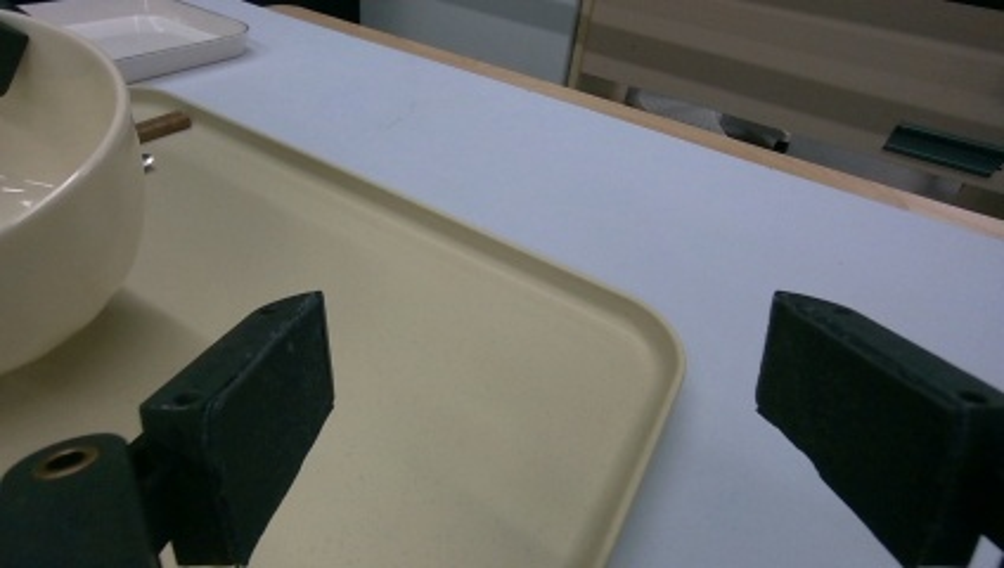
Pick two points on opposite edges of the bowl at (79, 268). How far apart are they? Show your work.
Real size ≈ 9.2 cm
Edge pixels: (72, 34), (72, 332)
Apparent size = 332 - 34 = 298 px
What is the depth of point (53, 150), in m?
0.182
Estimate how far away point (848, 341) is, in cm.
7.1
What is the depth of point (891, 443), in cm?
6.4
